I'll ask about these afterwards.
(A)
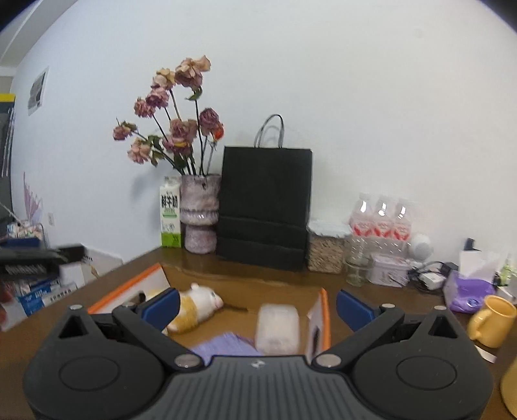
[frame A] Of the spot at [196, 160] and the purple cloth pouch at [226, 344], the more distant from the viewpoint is the spot at [196, 160].
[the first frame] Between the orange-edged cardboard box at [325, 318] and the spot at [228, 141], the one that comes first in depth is the orange-edged cardboard box at [325, 318].
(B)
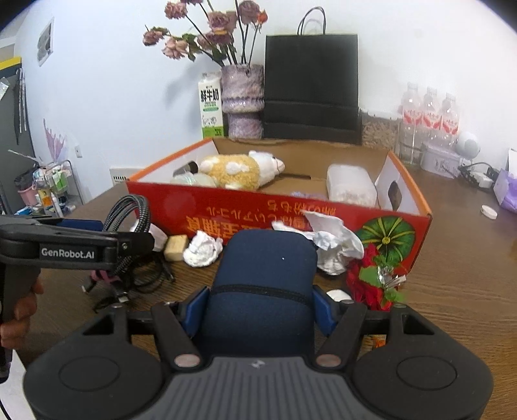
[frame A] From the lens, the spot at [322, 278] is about 60.9 cm away.
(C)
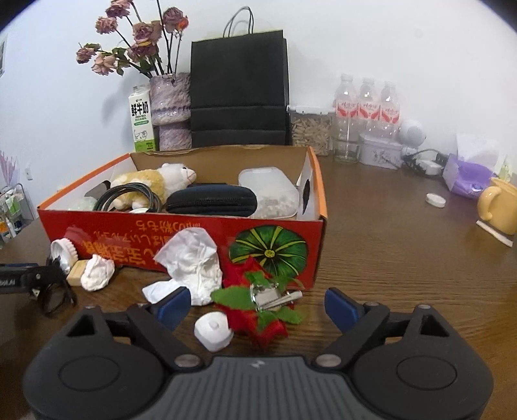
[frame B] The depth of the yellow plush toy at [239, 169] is 32.8 cm.
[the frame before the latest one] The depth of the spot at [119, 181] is 117.0 cm.
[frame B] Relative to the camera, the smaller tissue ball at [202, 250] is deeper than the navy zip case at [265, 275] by 9.9 cm.
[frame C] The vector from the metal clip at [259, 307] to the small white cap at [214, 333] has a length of 4.0 cm.
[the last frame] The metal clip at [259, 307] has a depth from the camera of 14.7 cm.
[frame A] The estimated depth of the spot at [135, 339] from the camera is 6.4 cm.
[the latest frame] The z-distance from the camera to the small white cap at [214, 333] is 15.6 cm.
